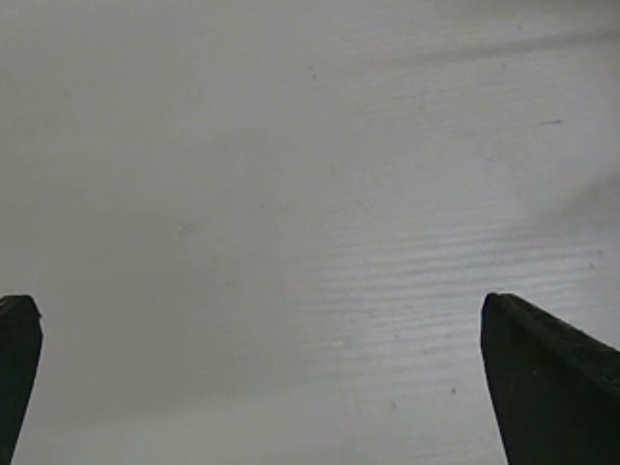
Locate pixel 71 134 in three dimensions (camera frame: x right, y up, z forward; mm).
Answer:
(-95, 39, 295)

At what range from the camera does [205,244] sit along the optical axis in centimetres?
28.3

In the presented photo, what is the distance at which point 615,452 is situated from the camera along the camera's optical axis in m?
0.092

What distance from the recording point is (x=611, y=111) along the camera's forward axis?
0.996 ft

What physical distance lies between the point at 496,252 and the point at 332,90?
0.091 meters

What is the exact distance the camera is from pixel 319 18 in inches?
12.29

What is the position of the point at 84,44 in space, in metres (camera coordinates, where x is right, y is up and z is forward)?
(-0.094, 0.078, 0.306)

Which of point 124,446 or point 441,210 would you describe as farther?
point 441,210

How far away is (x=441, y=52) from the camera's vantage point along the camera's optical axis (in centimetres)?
30.9

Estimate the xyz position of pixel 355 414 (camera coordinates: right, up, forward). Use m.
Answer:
(0.016, -0.065, 0.267)

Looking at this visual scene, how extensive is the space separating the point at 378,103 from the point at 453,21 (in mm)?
50

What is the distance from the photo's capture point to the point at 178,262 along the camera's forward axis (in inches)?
11.07

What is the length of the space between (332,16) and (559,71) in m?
0.096

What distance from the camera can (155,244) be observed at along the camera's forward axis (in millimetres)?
283

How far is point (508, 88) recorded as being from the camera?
12.01 inches

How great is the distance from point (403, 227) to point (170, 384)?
0.105 meters

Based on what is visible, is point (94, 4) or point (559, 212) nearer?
point (559, 212)

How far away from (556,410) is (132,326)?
19.1cm

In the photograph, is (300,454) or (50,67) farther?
(50,67)

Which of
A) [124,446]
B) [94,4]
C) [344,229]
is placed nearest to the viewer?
[124,446]

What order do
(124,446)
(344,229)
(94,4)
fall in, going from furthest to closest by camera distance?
(94,4) → (344,229) → (124,446)

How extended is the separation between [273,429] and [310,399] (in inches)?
0.66

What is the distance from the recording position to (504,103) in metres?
0.303
